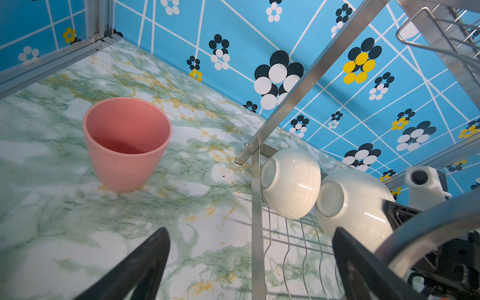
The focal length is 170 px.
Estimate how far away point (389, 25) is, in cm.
44.5
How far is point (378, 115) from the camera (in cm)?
61.8
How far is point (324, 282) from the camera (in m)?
0.322
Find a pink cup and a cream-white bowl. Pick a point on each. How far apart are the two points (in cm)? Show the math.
Pink cup: at (127, 127), depth: about 22.3 cm
Cream-white bowl: at (290, 177), depth: about 27.6 cm
Gap in the image plane: about 24.3 cm
Depth gap = 27.6 - 22.3 = 5.3 cm
Distance = sqrt(gap in the image plane^2 + depth gap^2) = sqrt(24.3^2 + 5.3^2) = 24.9 cm
